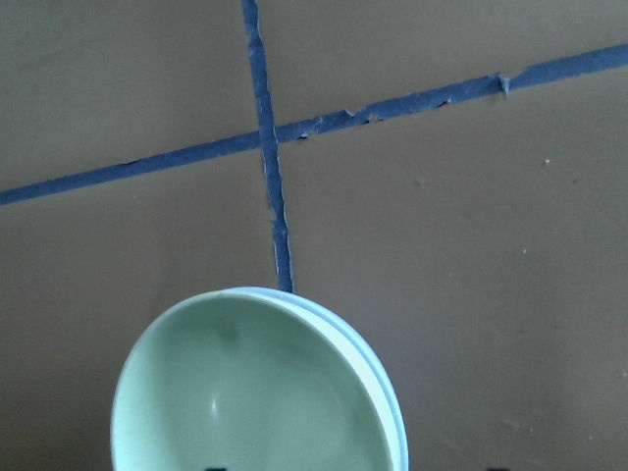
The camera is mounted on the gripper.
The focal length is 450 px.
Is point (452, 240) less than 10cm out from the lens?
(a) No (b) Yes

(a) No

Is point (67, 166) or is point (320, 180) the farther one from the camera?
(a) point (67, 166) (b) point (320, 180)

(a) point (67, 166)

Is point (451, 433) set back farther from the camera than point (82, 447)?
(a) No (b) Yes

(a) No

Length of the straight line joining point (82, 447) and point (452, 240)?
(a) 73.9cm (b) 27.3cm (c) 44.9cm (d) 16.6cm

(b) 27.3cm

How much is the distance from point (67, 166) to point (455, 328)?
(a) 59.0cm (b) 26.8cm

(b) 26.8cm

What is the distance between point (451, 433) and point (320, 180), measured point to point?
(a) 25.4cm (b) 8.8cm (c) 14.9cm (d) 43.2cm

(c) 14.9cm

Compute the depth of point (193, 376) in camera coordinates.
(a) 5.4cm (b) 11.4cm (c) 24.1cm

(c) 24.1cm

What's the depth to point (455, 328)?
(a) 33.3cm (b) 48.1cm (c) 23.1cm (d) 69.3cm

(c) 23.1cm

